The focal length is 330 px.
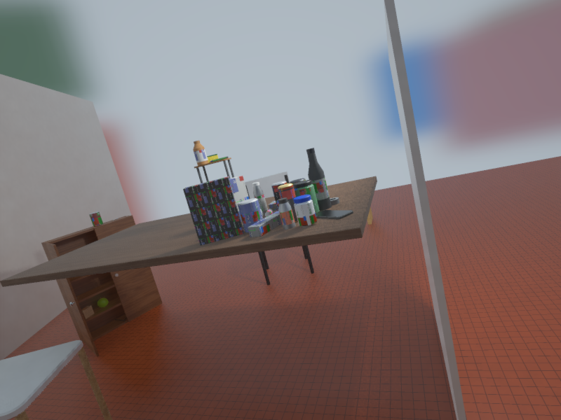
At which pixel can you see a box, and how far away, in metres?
[214,211], 1.164 metres

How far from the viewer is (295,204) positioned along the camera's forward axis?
105.9 centimetres

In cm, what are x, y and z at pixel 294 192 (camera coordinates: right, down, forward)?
(4.7, -5.9, 114.9)

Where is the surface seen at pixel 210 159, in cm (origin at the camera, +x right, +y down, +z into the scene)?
(-35.5, -25.8, 169.6)

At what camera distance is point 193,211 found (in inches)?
45.52

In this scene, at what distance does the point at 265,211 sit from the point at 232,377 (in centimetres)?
91.8

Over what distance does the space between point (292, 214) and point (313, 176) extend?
20.3 centimetres

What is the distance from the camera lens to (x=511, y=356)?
4.575 ft

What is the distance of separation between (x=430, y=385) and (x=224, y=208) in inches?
43.22

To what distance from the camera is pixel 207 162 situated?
1650mm

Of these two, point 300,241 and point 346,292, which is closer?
point 300,241

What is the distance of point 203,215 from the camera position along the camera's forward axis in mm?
1162

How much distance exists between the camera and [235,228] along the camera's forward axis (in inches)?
46.54

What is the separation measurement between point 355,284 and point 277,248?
1.55 metres

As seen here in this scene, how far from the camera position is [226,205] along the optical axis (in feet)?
3.82

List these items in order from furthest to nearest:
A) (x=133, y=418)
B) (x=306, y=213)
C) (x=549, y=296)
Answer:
(x=549, y=296) > (x=133, y=418) > (x=306, y=213)

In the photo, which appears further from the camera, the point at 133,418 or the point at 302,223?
the point at 133,418

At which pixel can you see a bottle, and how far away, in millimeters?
(200, 153), 1622 millimeters

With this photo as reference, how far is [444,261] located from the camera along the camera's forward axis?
7.861 ft
